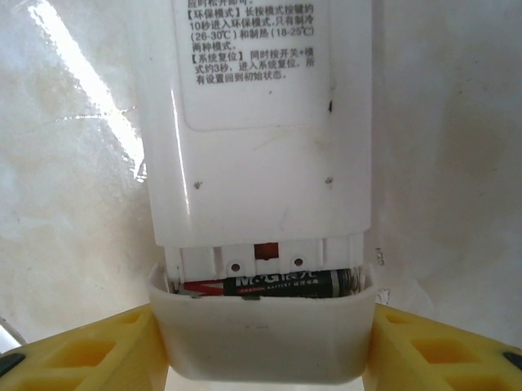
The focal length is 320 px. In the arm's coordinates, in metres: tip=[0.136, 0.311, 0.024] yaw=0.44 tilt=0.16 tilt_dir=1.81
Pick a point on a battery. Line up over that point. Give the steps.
Battery: pixel (329, 284)
Spot straight below the gripper: (263, 320)
Error right in the picture ≈ 0.016 m
Error up in the picture ≈ 0.018 m
Picture right, in the arm's axes = (cos(yaw), sin(yaw)) = (cos(0.44), sin(0.44)) = (0.905, 0.426)
Picture up, in the arm's axes = (-sin(yaw), cos(yaw)) = (-0.426, 0.905)
Move = error right × picture right + error up × picture up = 0.016 × (0.905, 0.426) + 0.018 × (-0.426, 0.905) = (0.007, 0.023) m
Goal = tip + move = (0.136, 0.311) + (0.007, 0.023) = (0.143, 0.334) m
Distance to move = √(0.007² + 0.023²) = 0.024 m
Already lined up (within 0.02 m)? 0.024 ≥ 0.02, so no
